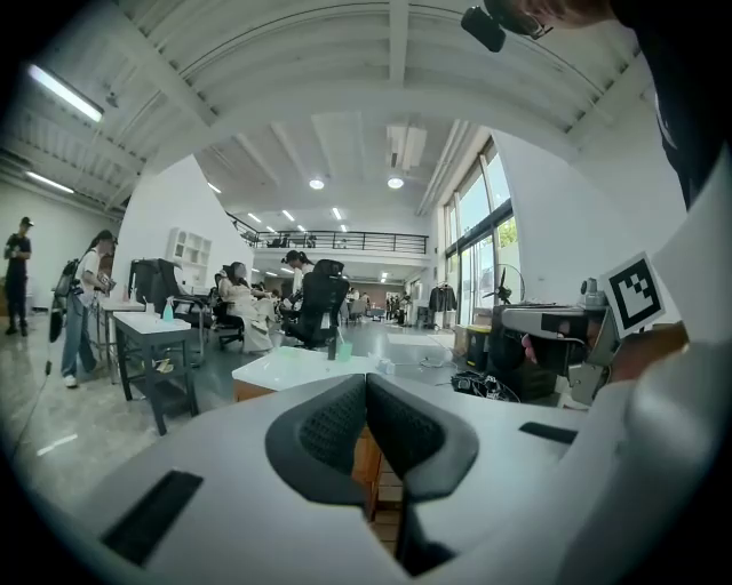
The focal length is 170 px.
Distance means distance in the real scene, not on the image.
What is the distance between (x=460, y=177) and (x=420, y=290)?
15.382 ft

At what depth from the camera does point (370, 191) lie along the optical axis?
7098 mm

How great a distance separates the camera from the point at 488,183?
3211 millimetres

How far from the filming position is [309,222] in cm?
767.3

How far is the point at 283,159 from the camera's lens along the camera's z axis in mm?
5654

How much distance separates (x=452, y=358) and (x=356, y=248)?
5912mm

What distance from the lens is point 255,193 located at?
22.380 feet

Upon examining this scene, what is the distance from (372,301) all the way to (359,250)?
259.4 centimetres

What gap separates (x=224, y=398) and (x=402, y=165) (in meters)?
7.096

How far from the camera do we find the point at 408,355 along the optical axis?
2.647 m

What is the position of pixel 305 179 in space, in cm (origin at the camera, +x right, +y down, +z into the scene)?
(-266.8, -502.4, 685.0)

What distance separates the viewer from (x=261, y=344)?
2009 millimetres

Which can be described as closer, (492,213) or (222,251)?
(492,213)

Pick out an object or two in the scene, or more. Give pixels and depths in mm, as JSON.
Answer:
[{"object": "bottle", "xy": [386, 366], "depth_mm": 727}]

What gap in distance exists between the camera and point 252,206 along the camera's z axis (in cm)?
693.8

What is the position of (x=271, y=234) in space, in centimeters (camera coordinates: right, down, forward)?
(-455.9, -272.9, 766.6)

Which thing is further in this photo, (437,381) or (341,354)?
(437,381)

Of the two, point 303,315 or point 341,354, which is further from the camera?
point 303,315
